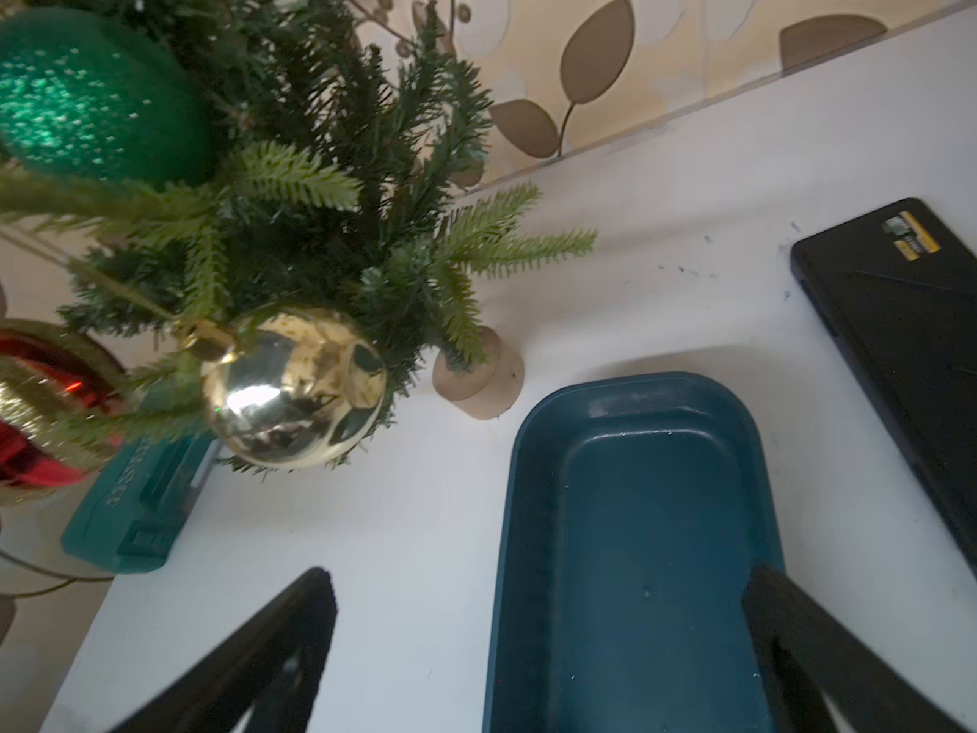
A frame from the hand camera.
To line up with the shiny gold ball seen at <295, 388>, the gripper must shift left.
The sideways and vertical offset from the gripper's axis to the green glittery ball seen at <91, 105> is 14.0 centimeters left and 9.7 centimeters up.
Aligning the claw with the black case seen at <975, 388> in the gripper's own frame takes 25.9 centimeters right and 3.3 centimeters down.
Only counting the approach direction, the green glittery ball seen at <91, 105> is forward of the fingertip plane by 8.5 centimeters.
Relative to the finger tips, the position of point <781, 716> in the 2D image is lower.
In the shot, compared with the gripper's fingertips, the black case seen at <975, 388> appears higher.
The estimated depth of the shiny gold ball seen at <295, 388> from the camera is 13.9 centimeters.
